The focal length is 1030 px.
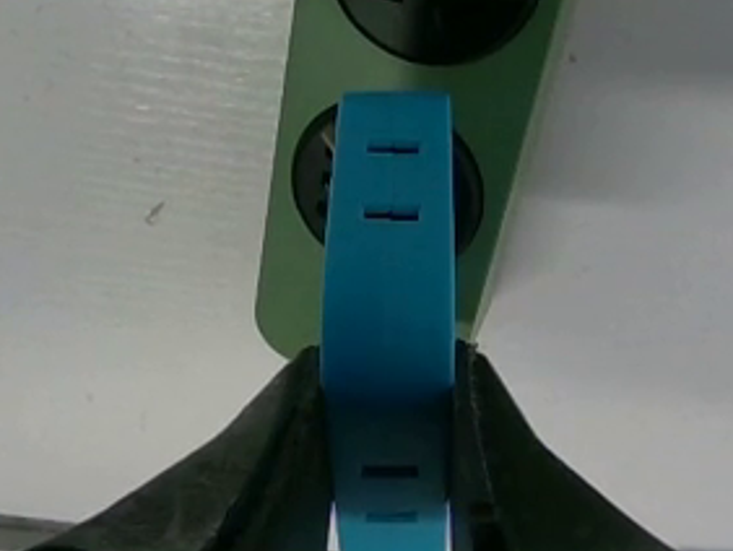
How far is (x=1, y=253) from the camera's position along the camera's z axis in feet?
0.821

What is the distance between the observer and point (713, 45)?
0.201m

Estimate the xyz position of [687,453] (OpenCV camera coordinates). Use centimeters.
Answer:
(8.4, 4.7, 26.5)

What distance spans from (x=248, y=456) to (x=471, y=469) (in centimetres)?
2.3

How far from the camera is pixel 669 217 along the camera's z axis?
22.5 cm

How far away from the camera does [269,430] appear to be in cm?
10.9

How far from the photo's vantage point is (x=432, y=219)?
5.42 inches

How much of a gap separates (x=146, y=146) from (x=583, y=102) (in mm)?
96

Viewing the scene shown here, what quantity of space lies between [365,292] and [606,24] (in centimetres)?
10.0

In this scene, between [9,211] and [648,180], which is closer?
[648,180]

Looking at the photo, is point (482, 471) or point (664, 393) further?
point (664, 393)

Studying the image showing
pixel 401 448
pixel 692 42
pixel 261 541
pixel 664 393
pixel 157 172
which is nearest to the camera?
pixel 261 541

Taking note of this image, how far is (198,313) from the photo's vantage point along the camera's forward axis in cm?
25.4

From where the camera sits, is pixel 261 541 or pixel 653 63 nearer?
pixel 261 541

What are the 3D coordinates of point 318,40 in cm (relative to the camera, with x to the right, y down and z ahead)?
(-0.8, -4.2, 18.1)

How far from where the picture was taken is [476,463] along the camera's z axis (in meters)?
0.100

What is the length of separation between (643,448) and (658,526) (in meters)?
0.030

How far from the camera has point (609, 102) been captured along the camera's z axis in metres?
0.211

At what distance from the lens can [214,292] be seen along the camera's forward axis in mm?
250

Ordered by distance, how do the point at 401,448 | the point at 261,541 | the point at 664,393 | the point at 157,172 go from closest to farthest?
the point at 261,541
the point at 401,448
the point at 157,172
the point at 664,393

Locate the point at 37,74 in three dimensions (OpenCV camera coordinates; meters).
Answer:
(-0.070, -0.043, 0.222)
